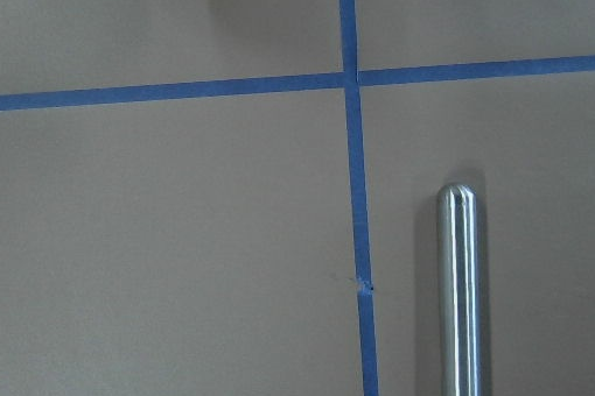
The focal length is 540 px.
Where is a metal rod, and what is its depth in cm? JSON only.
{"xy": [456, 257], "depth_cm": 34.1}
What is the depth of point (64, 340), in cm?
35.9
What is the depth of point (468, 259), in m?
0.340
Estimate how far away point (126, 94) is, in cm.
34.8
